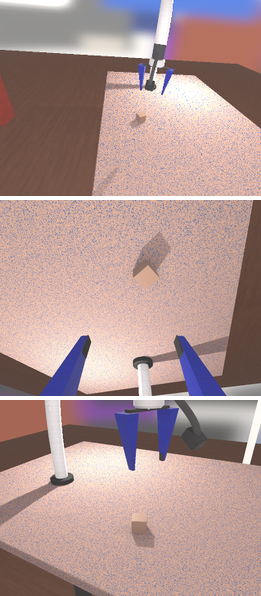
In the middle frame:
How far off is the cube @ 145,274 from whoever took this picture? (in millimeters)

228 millimeters from the camera.

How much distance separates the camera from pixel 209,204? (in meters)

Around 0.195 meters.

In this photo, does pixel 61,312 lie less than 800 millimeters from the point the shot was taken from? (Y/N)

Y

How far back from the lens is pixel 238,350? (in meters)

Close to 2.033 meters.

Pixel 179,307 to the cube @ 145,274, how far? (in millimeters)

Somewhere around 169 millimeters.

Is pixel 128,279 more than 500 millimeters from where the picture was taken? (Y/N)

N

